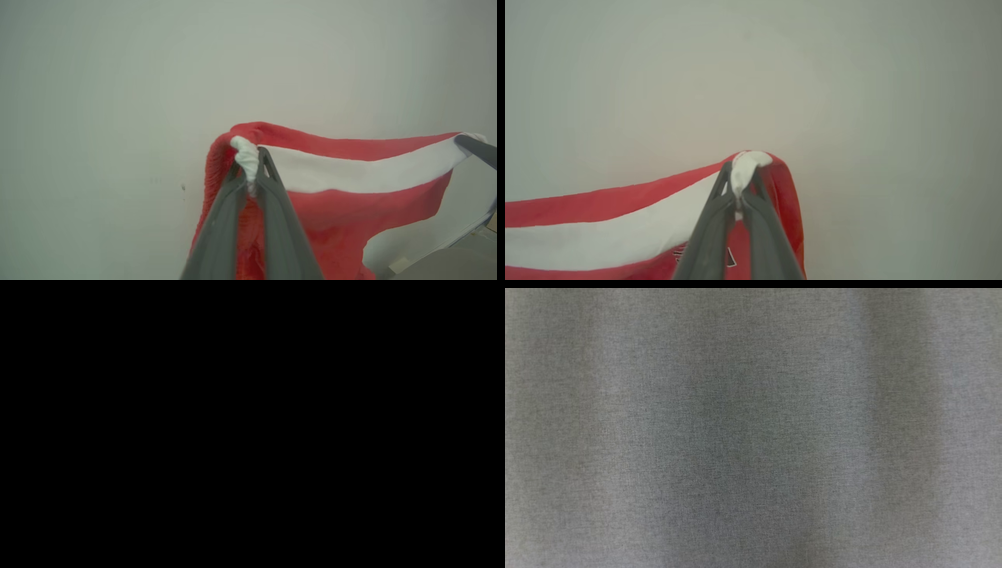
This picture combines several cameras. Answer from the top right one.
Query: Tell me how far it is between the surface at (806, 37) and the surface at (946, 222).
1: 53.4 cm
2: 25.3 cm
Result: 2
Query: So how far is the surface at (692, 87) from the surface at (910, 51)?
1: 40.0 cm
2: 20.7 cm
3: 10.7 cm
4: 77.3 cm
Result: 2
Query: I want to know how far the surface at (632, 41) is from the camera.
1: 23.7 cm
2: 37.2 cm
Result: 1
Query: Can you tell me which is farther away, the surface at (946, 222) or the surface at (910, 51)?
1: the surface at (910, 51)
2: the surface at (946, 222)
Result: 2
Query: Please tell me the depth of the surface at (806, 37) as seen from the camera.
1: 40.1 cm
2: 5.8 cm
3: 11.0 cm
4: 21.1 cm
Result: 4
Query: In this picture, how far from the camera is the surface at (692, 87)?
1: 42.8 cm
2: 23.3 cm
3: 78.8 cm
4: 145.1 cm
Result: 2
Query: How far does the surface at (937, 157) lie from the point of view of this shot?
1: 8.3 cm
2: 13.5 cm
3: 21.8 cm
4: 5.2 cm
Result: 3
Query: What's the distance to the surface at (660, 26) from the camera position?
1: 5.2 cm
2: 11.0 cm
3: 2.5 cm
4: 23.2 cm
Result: 4
